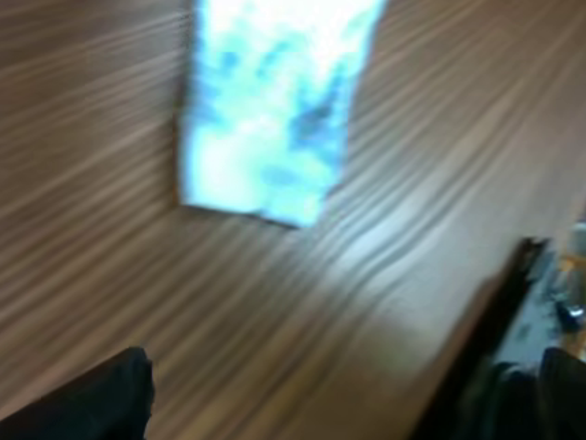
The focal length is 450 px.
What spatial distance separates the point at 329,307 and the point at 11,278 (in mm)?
134

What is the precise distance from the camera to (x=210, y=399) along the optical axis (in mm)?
191

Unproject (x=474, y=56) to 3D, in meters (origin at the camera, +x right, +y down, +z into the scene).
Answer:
(0.129, -0.116, 0.301)

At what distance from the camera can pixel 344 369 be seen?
23.6cm

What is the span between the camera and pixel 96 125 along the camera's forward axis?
0.534 ft

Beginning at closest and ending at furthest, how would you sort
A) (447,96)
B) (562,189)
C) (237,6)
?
(237,6), (447,96), (562,189)

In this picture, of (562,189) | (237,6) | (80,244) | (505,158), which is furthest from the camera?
(562,189)

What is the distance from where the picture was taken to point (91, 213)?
163 mm

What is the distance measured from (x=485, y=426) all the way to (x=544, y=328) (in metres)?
0.110

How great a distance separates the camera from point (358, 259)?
0.783ft

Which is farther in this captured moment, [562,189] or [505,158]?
[562,189]

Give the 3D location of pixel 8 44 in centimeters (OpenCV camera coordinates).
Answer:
(-8.7, -5.5, 14.8)

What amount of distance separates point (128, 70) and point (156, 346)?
10.3 cm

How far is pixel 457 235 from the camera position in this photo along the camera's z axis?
0.967ft

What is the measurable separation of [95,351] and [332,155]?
0.434 ft

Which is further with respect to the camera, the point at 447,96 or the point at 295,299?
the point at 447,96

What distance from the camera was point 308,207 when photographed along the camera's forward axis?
8.52 inches

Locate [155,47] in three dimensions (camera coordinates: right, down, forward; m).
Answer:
(-0.051, -0.065, 0.173)

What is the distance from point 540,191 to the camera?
36.9 cm

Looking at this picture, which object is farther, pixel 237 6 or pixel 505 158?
pixel 505 158

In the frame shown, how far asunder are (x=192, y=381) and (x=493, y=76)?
0.290 meters

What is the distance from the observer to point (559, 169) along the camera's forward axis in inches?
15.51

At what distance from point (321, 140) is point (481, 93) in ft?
0.528
